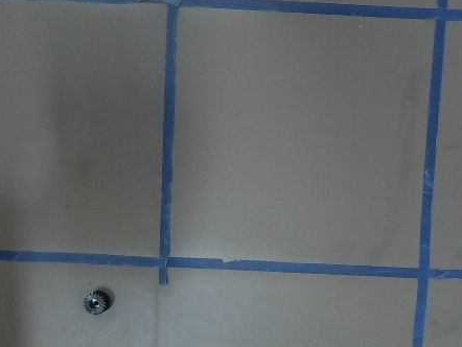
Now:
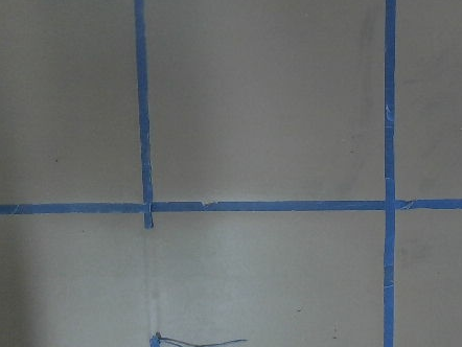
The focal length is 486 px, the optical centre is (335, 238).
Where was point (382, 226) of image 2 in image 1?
[413, 295]
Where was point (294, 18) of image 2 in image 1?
[334, 74]
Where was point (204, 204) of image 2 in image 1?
[225, 262]
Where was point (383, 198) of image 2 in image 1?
[416, 265]
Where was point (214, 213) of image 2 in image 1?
[235, 272]
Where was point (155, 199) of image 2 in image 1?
[172, 253]
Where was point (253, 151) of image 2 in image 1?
[282, 208]
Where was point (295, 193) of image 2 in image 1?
[323, 256]
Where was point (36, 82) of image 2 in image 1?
[51, 121]
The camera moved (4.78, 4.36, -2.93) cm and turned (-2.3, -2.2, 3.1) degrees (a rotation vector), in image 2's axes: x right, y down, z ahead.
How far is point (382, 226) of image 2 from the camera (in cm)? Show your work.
Match in image 1: (413, 295)
Lens distortion: small
Without the rotation = (413, 295) rotated by (2.3, 2.2, -3.1) degrees = (434, 271)
Parallax in x = 434 − 382 = 52 px
Pixels from centre = 434 − 335 = 99 px
Depth = (focal length × move right − pixels from centre × move ahead) / parallax = (486 × 4.78 − 99 × (-2.93)) / 52 = (2323.08 − (-290.07)) / 52 = 2613.15 / 52 = 50.3 cm
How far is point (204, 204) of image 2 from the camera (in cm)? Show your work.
Match in image 1: (225, 262)
Lens distortion: small
Without the rotation = (225, 262) rotated by (2.3, 2.2, -3.1) degrees = (246, 248)
Parallax in y = 248 − 204 = 44 px
Pixels from centre = 248 − 238 = 10 px
Depth = (focal length × move down − pixels from centre × move ahead) / parallax = (486 × 4.36 − 10 × (-2.93)) / 44 = (2118.96 − (-29.3)) / 44 = 2148.26 / 44 = 48.8 cm
